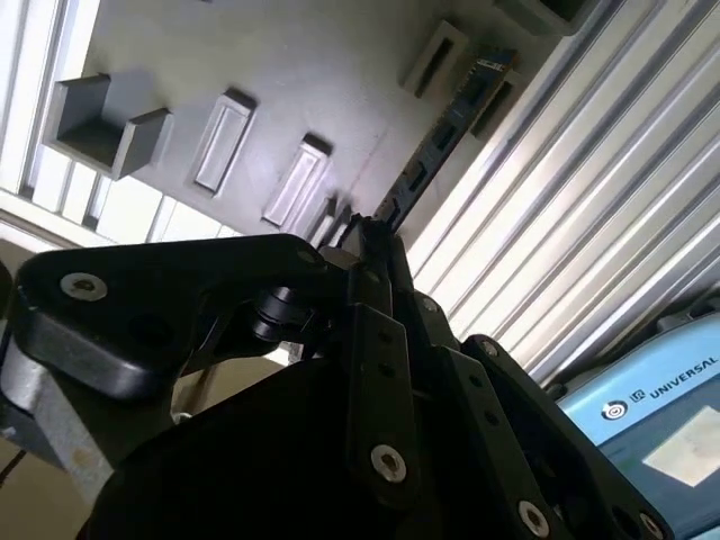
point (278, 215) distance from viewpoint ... 263 millimetres
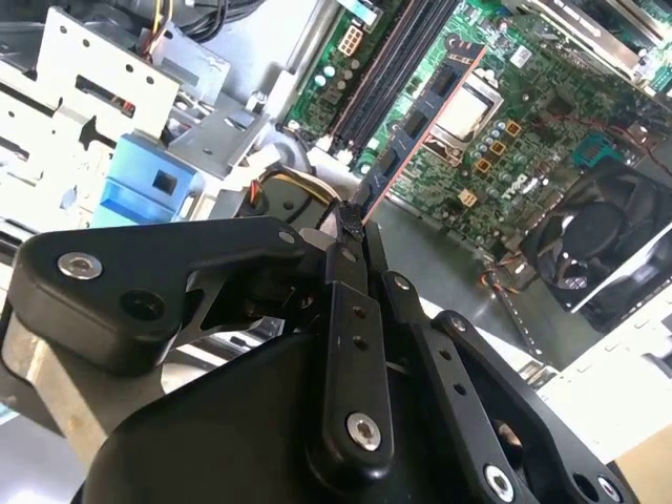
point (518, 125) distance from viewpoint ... 338 millimetres
